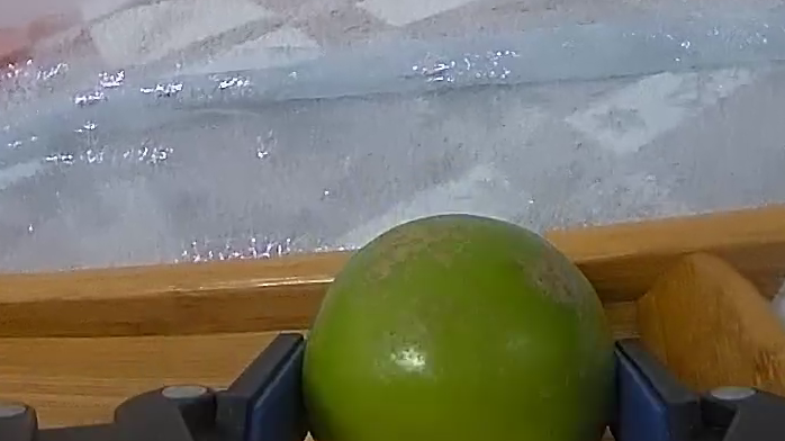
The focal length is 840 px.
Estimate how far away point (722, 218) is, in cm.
19.5
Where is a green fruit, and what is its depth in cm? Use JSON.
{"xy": [458, 366], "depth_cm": 11.3}
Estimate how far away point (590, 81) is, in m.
0.309
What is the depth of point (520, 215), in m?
0.253
